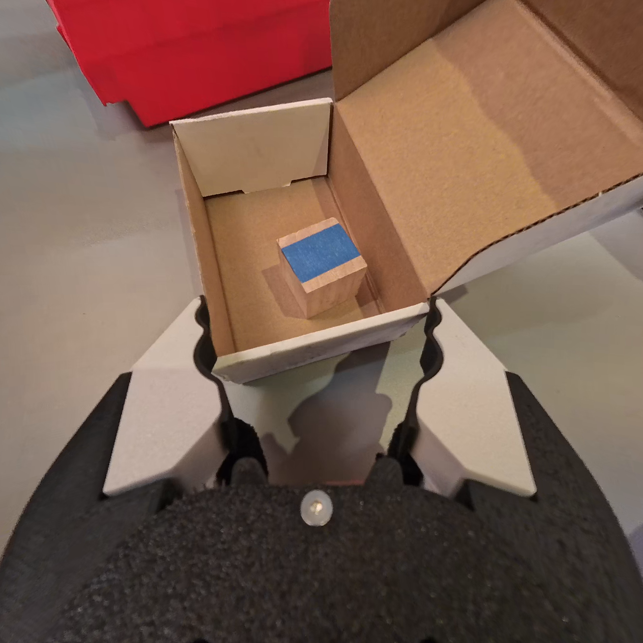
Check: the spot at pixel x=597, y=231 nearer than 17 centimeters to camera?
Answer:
no
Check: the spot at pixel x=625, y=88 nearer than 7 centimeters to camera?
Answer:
no
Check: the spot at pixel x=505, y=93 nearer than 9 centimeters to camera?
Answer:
no
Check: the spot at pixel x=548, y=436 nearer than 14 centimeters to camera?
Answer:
yes
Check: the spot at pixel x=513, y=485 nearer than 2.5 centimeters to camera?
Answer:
no
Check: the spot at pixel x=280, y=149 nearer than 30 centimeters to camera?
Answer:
yes
